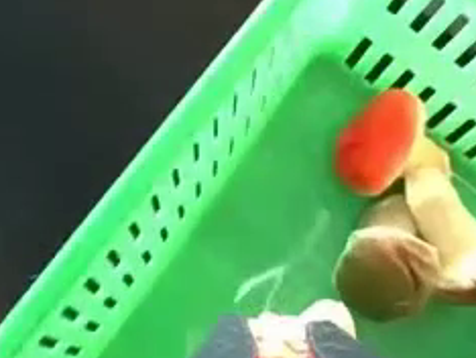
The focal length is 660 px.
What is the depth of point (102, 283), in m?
0.14
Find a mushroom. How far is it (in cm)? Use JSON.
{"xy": [387, 265], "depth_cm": 16.7}
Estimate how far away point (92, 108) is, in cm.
18.8
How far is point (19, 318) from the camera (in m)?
0.12
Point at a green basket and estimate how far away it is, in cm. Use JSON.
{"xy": [395, 9], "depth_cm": 16.7}
